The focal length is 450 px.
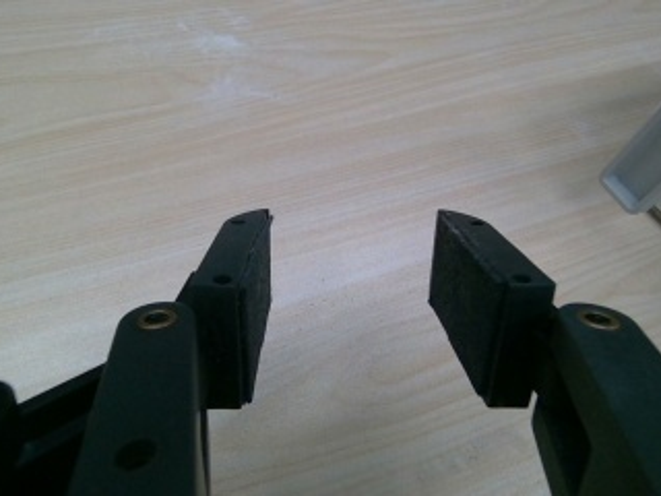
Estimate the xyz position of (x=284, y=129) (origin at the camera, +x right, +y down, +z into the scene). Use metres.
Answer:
(-0.022, -0.056, 0.212)

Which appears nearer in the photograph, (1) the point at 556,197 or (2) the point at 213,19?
(1) the point at 556,197

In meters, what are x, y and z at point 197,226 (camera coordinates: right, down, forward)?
(-0.053, -0.009, 0.175)

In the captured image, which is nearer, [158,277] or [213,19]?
[158,277]

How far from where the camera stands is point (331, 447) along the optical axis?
0.134 m

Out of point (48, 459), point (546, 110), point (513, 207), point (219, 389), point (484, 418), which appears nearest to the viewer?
point (48, 459)

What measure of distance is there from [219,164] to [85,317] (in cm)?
8.3

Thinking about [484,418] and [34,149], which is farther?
[34,149]

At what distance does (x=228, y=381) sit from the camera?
8.4cm

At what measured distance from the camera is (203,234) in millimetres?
173

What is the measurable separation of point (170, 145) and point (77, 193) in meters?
0.044

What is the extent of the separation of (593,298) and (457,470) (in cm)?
9.0

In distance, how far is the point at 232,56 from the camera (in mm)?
240

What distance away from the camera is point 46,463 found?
0.059 metres

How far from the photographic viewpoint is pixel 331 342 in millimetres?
153

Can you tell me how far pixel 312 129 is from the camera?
0.702 ft

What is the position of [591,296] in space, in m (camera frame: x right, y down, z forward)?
(0.102, 0.019, 0.176)

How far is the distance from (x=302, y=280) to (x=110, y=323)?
68mm

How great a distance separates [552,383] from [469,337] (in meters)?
0.020

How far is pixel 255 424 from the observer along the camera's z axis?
0.135 metres

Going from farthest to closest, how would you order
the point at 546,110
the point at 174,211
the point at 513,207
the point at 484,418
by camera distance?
the point at 546,110 → the point at 513,207 → the point at 174,211 → the point at 484,418

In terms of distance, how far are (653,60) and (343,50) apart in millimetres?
199

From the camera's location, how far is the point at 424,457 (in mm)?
135
